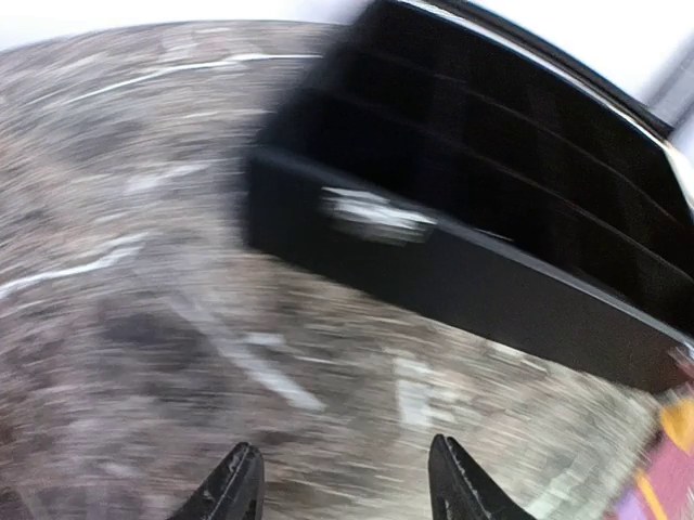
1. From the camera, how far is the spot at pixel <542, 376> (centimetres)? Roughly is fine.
The spot at pixel <542, 376> lies at roughly 20 cm from the camera.
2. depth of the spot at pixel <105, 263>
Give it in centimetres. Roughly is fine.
The spot at pixel <105, 263> is at a depth of 18 cm.
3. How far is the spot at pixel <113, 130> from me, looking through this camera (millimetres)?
Measured from the camera, the spot at pixel <113, 130> is 232 mm away.
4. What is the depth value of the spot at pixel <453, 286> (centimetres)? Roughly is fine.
In this image, the depth of the spot at pixel <453, 286> is roughly 17 cm.
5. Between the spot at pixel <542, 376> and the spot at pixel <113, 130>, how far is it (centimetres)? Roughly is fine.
The distance from the spot at pixel <113, 130> to the spot at pixel <542, 376> is 34 cm.
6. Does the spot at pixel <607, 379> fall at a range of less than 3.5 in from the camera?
No
